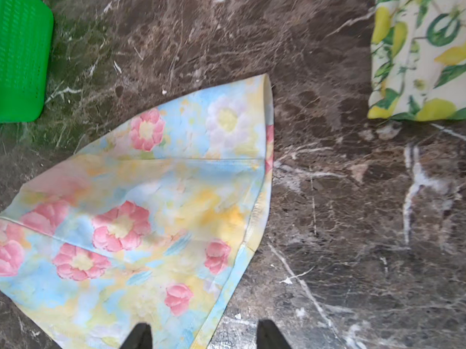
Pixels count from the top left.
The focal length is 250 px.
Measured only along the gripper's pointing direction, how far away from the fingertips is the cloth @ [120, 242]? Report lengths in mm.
133
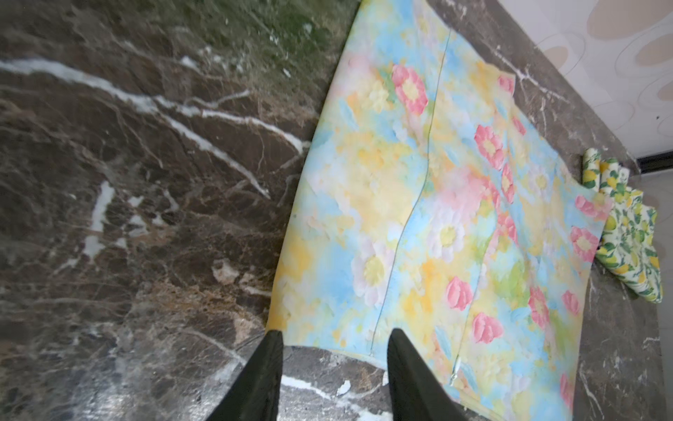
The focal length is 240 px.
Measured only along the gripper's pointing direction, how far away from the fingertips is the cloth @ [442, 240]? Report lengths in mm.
133
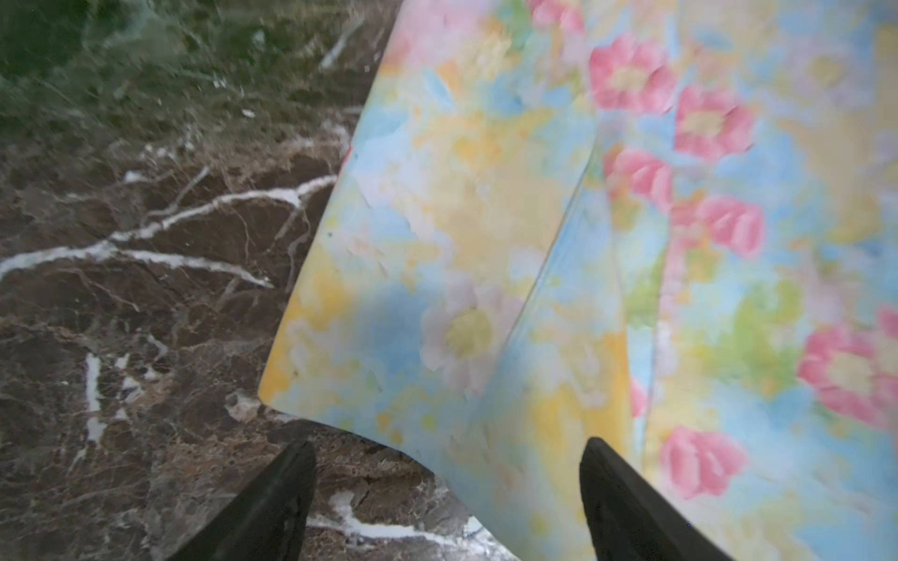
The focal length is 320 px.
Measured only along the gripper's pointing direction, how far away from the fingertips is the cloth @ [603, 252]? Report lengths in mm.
82
